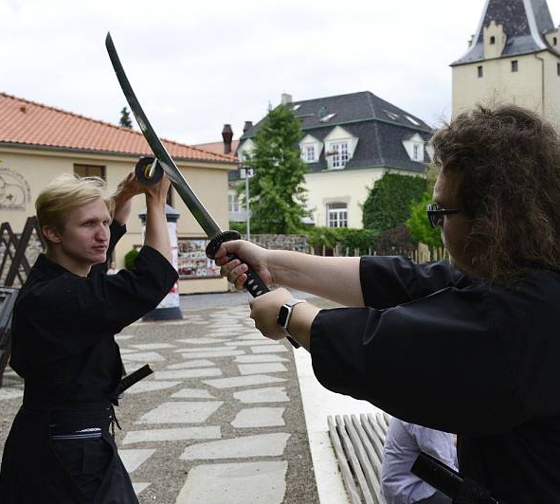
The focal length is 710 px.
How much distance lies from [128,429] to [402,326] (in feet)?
18.2

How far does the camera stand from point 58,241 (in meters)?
2.61

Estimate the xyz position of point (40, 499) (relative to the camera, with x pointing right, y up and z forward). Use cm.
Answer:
(-75, -77, 220)

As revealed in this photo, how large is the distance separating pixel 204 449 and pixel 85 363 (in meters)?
3.65

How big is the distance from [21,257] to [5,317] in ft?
3.02

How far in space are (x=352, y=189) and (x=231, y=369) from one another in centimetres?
3877

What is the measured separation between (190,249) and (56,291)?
23501 mm

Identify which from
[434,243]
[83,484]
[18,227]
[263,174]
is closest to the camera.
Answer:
[83,484]

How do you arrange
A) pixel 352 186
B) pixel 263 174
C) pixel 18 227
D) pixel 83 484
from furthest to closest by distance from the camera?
1. pixel 352 186
2. pixel 263 174
3. pixel 18 227
4. pixel 83 484

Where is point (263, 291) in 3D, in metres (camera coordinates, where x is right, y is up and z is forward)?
(-0.05, -0.11, 2.03)

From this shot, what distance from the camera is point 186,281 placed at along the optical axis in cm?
2584

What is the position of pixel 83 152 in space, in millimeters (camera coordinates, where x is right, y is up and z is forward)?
(-6601, 3358, 24163)

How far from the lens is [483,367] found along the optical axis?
4.42ft

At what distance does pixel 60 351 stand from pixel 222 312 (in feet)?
54.0

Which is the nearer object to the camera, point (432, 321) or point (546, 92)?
point (432, 321)

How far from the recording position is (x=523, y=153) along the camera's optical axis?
1.51m

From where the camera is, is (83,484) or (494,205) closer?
(494,205)

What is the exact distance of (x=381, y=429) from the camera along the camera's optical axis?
5.49 m

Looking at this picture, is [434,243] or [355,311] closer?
[355,311]

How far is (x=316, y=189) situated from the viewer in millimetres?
49757

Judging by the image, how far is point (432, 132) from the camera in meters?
1.84

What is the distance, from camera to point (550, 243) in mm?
1454

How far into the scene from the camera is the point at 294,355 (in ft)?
35.5
